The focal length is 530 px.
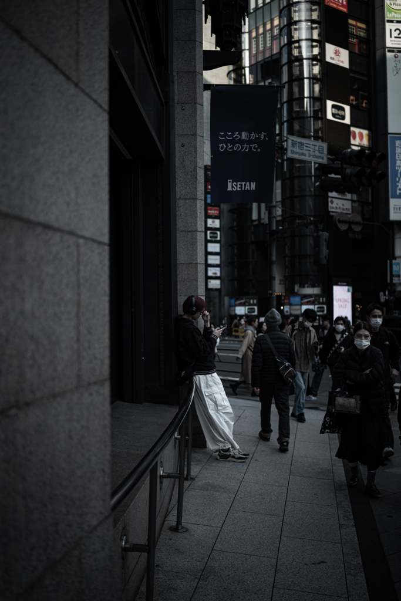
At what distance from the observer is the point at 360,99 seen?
159 ft

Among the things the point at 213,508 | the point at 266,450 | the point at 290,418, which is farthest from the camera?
the point at 290,418

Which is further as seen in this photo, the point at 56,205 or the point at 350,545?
the point at 350,545

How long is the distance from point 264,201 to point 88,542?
740 centimetres

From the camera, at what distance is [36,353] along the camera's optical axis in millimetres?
1583

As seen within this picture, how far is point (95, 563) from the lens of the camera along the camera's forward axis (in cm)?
195

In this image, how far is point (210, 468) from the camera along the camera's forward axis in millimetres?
6516

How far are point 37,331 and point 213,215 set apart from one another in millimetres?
44185

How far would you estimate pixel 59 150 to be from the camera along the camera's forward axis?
1756mm

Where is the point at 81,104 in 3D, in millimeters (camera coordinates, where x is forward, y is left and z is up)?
(1935, 439, 721)

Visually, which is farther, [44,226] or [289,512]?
[289,512]

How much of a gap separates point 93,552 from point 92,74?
1.81 metres

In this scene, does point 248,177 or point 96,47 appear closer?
point 96,47

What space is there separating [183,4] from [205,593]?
769cm

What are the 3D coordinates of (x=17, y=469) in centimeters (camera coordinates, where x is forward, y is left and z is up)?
(147, 51, -48)

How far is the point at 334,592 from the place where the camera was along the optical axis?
3639mm

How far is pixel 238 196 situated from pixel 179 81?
2026mm

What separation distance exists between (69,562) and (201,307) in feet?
17.1

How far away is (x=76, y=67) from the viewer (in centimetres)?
192

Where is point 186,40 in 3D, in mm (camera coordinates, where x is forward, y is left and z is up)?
(7773, 208, 3843)

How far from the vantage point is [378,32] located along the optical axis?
48719 mm

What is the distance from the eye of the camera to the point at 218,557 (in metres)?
4.11

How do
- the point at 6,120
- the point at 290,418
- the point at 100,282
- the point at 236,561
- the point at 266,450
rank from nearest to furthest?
the point at 6,120 → the point at 100,282 → the point at 236,561 → the point at 266,450 → the point at 290,418
